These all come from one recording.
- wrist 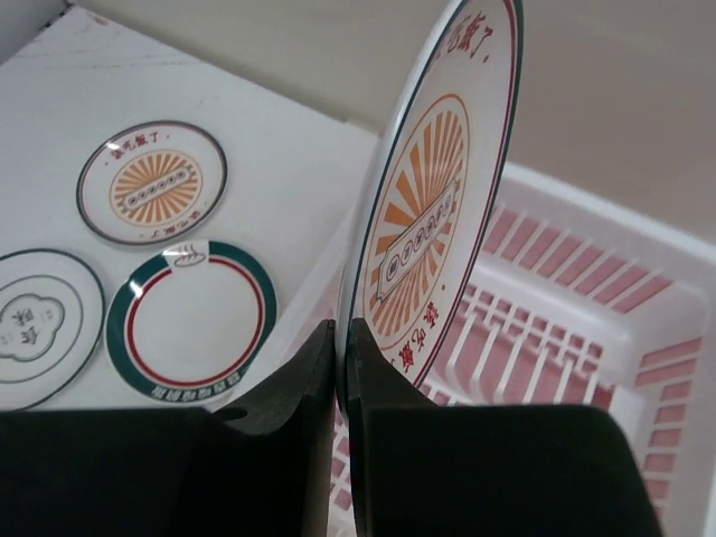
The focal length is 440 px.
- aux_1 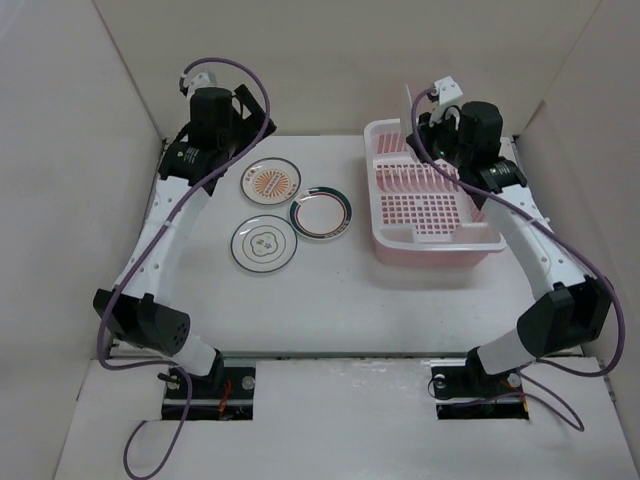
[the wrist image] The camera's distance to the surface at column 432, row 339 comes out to 22.5 cm.
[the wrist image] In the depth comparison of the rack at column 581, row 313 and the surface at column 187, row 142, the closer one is the rack at column 581, row 313.
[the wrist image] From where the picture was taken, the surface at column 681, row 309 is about 38.0 cm away.
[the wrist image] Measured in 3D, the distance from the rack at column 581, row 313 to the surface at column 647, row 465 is 15.9 cm.
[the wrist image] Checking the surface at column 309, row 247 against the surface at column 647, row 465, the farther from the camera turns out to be the surface at column 309, row 247.
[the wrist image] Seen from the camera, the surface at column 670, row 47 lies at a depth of 33.0 cm.
